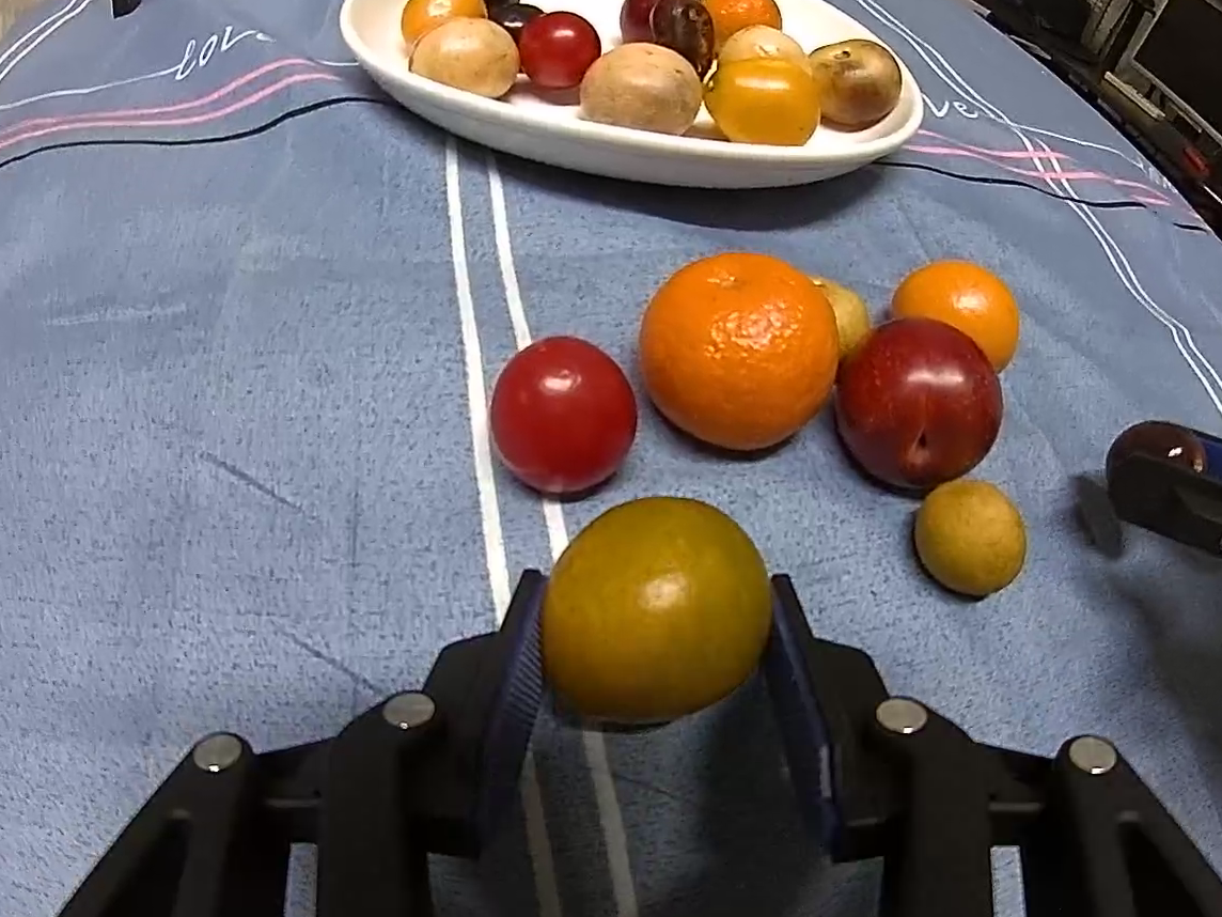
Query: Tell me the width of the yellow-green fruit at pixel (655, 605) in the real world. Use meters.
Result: The yellow-green fruit at pixel (655, 605) is approximately 0.036 meters in width.
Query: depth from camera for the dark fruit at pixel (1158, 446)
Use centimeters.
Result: The dark fruit at pixel (1158, 446) has a depth from the camera of 13.5 centimeters.
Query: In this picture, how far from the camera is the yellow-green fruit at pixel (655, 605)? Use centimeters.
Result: In this image, the depth of the yellow-green fruit at pixel (655, 605) is roughly 9.5 centimeters.
